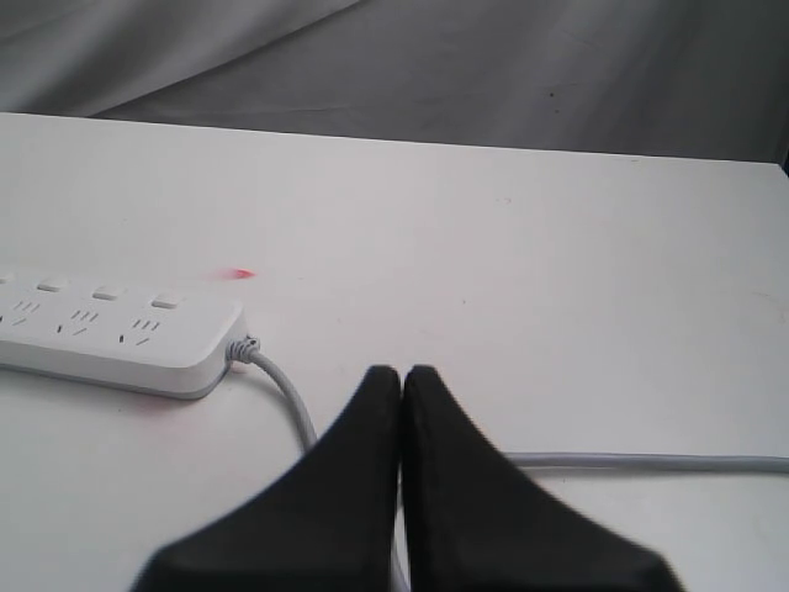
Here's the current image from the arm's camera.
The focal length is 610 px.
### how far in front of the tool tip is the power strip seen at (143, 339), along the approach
~8.5 in.

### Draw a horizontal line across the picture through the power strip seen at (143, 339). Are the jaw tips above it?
No.

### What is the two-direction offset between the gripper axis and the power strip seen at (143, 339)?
Left by 5.6 in, down by 3.4 in.

